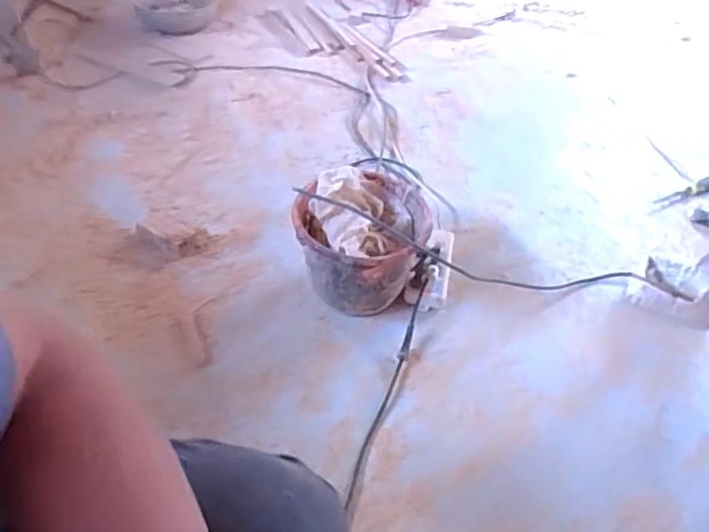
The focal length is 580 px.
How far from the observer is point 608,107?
1669 mm

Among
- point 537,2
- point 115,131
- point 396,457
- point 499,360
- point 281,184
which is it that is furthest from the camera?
point 537,2

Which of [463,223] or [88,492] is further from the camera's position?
[463,223]

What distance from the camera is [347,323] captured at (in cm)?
104.2

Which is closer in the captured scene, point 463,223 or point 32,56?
point 463,223

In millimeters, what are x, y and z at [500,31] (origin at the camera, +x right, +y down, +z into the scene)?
(538, -863, 2095)

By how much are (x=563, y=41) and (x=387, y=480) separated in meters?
1.735

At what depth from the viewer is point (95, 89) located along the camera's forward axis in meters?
1.632

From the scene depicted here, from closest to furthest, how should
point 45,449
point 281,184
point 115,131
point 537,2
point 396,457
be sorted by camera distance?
1. point 45,449
2. point 396,457
3. point 281,184
4. point 115,131
5. point 537,2

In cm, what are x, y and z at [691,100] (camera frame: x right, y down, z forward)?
(103.7, -50.8, 176.0)

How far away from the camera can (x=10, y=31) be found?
154.3 centimetres

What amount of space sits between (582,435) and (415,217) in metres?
0.442

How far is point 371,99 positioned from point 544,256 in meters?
0.739

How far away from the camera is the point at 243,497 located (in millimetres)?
334

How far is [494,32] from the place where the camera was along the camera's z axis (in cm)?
206.1

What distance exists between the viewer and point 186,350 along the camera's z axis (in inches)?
38.41

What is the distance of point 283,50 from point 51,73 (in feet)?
2.245

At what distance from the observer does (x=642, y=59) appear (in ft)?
6.551

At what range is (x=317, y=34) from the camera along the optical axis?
81.88 inches

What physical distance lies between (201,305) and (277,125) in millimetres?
665

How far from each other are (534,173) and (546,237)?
0.218 metres

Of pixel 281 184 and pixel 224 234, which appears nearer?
pixel 224 234

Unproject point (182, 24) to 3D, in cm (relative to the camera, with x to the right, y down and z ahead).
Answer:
(-56.8, -79.7, 189.1)
